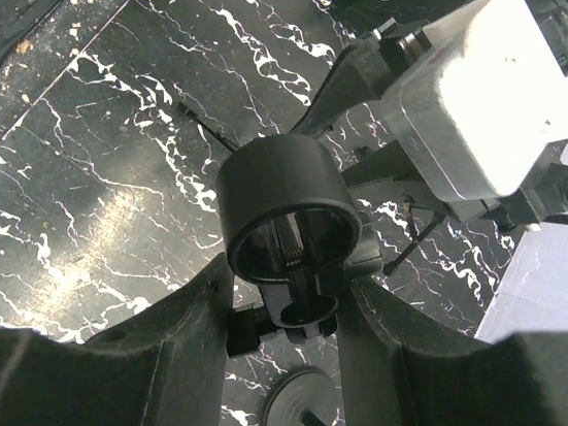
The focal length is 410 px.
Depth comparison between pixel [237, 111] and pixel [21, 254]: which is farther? pixel [237, 111]
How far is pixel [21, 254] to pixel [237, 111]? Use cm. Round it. 24
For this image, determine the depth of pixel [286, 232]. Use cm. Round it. 13
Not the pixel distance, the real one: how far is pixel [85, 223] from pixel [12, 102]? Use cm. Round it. 12
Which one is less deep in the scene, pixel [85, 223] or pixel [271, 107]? pixel [85, 223]
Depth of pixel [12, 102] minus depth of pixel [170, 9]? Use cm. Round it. -5
